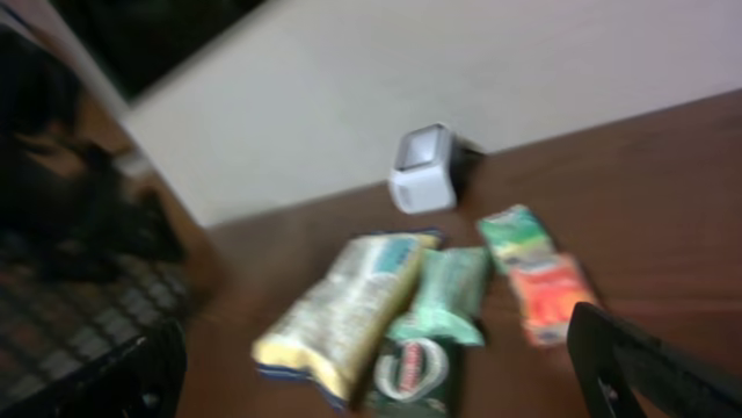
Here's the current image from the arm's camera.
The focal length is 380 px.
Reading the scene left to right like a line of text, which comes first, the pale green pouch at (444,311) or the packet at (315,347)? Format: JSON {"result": "the packet"}
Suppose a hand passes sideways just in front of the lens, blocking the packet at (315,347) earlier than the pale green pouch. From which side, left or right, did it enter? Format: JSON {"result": "left"}
